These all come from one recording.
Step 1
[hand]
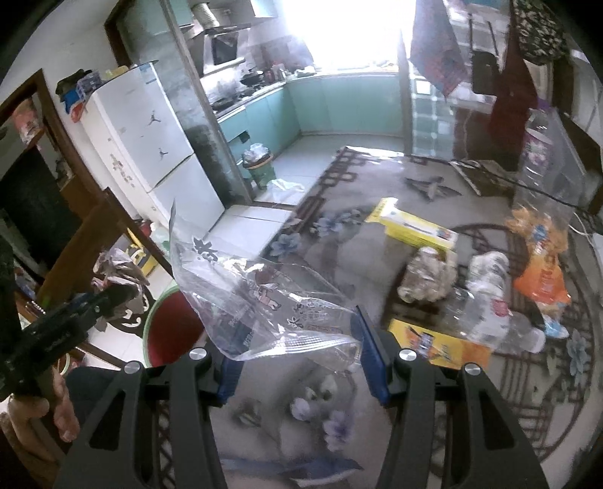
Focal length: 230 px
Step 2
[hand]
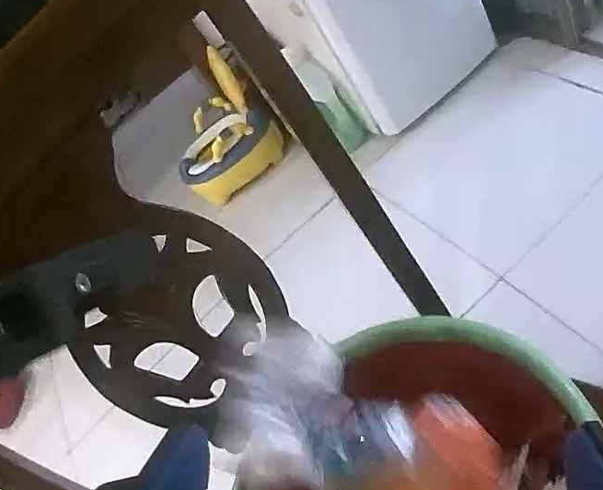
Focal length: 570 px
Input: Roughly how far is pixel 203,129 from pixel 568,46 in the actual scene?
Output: roughly 1203 millimetres
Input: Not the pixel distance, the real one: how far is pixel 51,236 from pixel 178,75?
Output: roughly 2625 millimetres
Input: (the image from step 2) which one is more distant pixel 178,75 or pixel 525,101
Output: pixel 178,75
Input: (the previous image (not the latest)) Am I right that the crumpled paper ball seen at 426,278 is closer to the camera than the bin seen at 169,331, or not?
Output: yes
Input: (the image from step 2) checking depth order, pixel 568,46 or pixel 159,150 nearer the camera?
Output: pixel 568,46
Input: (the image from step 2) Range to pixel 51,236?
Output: roughly 374 millimetres
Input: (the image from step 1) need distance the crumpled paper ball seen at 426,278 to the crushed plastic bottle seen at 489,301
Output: roughly 92 millimetres
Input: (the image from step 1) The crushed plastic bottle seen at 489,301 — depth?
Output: roughly 205 millimetres
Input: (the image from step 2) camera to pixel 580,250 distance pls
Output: roughly 1058 millimetres
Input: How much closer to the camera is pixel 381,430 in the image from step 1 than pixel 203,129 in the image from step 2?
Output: 1695 millimetres
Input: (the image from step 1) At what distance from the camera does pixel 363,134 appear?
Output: roughly 2342 millimetres
